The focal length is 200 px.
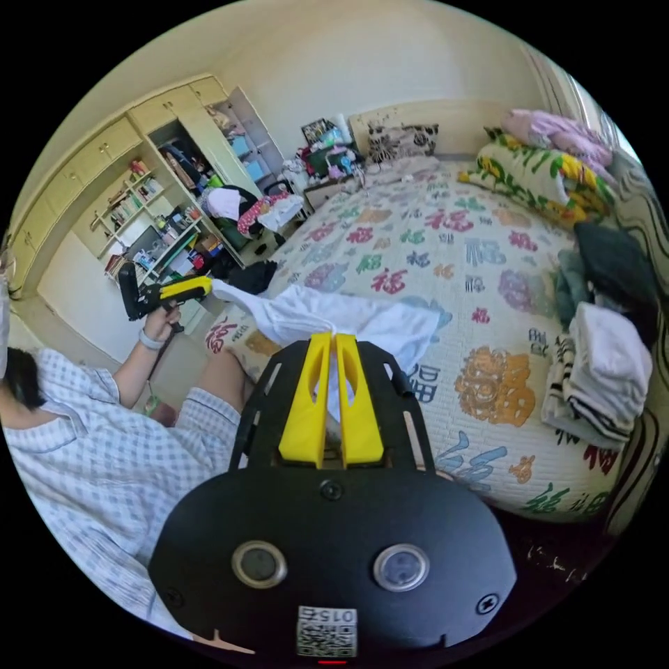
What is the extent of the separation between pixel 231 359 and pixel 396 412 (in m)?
0.59

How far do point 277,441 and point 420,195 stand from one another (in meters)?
1.08

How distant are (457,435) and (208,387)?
557 mm

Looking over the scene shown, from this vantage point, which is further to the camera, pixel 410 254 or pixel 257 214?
pixel 257 214

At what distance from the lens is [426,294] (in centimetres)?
43.6

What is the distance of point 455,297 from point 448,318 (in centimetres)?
6.7

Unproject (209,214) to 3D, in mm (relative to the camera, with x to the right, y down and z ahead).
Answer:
(-1276, -1261, 1499)

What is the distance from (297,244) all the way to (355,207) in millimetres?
379

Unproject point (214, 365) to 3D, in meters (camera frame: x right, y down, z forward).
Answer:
(-0.351, 0.074, 0.504)

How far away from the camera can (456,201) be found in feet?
2.02

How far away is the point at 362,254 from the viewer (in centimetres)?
61.8

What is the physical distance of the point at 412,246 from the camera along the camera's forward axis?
0.55 m

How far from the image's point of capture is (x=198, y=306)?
1.74m

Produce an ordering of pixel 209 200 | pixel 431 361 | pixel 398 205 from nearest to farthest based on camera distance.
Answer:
pixel 431 361
pixel 398 205
pixel 209 200

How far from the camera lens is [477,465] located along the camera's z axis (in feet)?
0.74

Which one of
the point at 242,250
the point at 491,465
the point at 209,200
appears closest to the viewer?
the point at 491,465

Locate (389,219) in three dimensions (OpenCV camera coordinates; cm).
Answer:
(21.9, -48.4, 68.8)

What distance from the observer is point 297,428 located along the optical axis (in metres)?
0.07

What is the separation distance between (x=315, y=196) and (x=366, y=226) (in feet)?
3.91

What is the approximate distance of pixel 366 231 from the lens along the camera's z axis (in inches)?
27.50

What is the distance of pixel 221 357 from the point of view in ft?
1.78

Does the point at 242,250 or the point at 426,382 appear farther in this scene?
the point at 242,250

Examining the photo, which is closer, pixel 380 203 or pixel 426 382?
pixel 426 382
